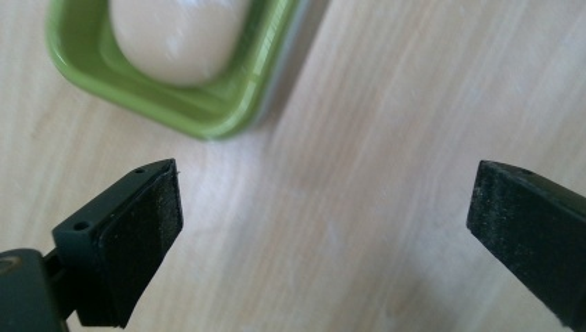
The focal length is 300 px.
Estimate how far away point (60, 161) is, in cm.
16.9
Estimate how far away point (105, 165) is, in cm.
16.6
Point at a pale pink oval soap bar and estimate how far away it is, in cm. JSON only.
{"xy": [177, 35], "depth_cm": 11.3}
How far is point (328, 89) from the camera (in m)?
0.15
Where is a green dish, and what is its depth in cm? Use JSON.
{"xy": [210, 109], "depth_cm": 13.4}
